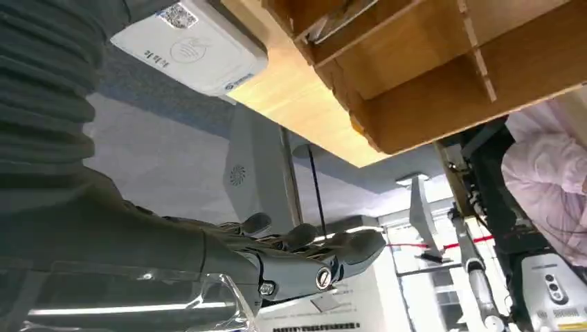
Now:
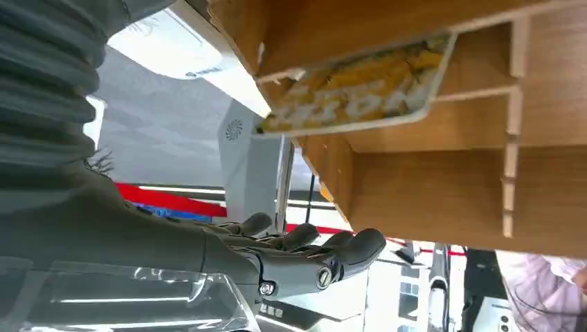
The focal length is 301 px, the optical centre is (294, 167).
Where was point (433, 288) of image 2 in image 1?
[470, 271]
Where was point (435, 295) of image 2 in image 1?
[475, 277]
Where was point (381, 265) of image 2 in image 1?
[411, 280]
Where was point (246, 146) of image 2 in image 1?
[254, 186]
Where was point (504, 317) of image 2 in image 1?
[548, 276]
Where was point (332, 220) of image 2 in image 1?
hidden
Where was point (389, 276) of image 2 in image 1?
[423, 287]
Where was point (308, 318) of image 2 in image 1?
out of view
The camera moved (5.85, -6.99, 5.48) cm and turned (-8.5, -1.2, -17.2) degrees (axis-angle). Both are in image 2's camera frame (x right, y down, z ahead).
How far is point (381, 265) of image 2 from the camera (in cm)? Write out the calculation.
Match in image 1: (411, 280)
Lens distortion: small
Corrected for the turn = (411, 280) rotated by (8.5, 1.2, 17.2) degrees = (381, 261)
Shift in y = 261 - 265 = -4 px, too small to triangulate
Estimated depth ≈ 565.5 cm
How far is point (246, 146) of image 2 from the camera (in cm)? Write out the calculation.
Match in image 1: (254, 186)
Lens distortion: small
Corrected for the turn = (254, 186) rotated by (8.5, 1.2, 17.2) degrees = (263, 130)
Shift in x = 263 - 246 = 17 px
Pixels from centre = 263 - 294 = -31 px
Depth = (focal length · move right - pixels from centre · move ahead) / shift = (301 · 5.85 - (-31) · 5.48) / 17 = (1760.85 - (-169.88)) / 17 = 1930.73 / 17 = 113.6 cm
